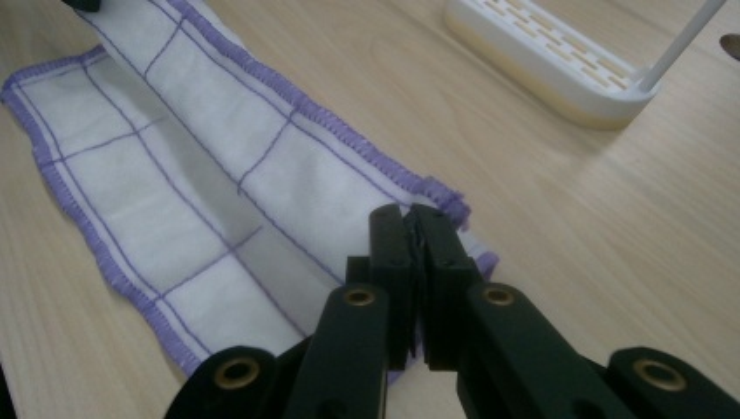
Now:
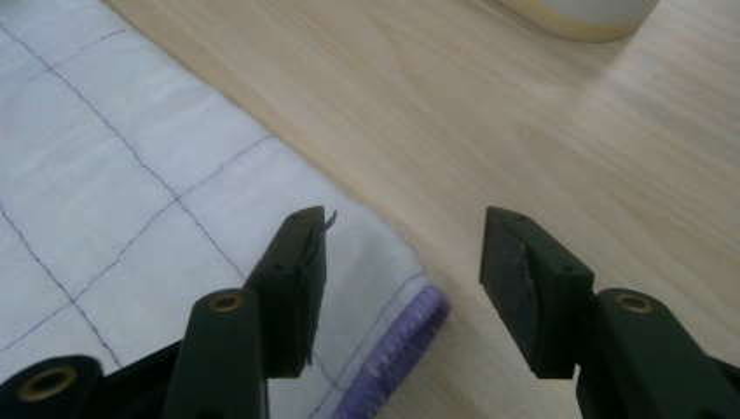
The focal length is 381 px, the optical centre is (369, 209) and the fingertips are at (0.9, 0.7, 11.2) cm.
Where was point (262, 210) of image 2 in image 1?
[349, 205]
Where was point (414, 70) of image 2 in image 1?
[466, 129]
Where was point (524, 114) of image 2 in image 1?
[543, 171]
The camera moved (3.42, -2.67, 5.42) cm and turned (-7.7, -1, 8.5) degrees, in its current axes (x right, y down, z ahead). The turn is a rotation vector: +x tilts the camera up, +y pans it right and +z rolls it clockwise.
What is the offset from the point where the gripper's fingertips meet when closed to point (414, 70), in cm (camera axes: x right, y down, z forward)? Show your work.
Match in image 1: (466, 129)
Lens distortion: small
Corrected for the turn = (466, 129) rotated by (7.7, 1, -8.5) degrees = (460, 58)
Shift in x = 460 - 414 = 46 px
Pixels from centre = 460 - 369 = 91 px
Depth = (focal length × move right - pixels from centre × move ahead) / shift = (381 × 3.42 - 91 × 5.42) / 46 = (1303.02 - 493.22) / 46 = 809.8 / 46 = 17.6 cm
Right of the camera = (x - centre x) × depth / focal length = (414 - 369) × 17.6 / 381 = 2.1 cm
Down from the camera = (y - centre y) × depth / focal length = (70 - 209) × 17.6 / 381 = -6.4 cm
Offset = (right, down, depth) - fingertips = (2.1, -6.4, 17.6) - (0.9, 0.7, 11.2) = (1.2, -7.1, 6.4) cm
Between the fingers? no
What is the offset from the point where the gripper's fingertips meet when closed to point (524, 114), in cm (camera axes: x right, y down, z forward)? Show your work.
Match in image 1: (543, 171)
Lens distortion: small
Corrected for the turn = (543, 171) rotated by (7.7, 1, -8.5) degrees = (544, 91)
Shift in y = 91 - 114 = -23 px
Pixels from centre = 91 - 209 = -118 px
Depth = (focal length × move down - pixels from centre × move ahead) / shift = (381 × (-2.67) - (-118) × 5.42) / (-23) = (-1017.27 - (-639.56)) / (-23) = -377.71 / (-23) = 16.4 cm
Right of the camera = (x - centre x) × depth / focal length = (524 - 369) × 16.4 / 381 = 6.7 cm
Down from the camera = (y - centre y) × depth / focal length = (114 - 209) × 16.4 / 381 = -4.1 cm
Offset = (right, down, depth) - fingertips = (6.7, -4.1, 16.4) - (0.9, 0.7, 11.2) = (5.8, -4.8, 5.2) cm
Between the fingers? no
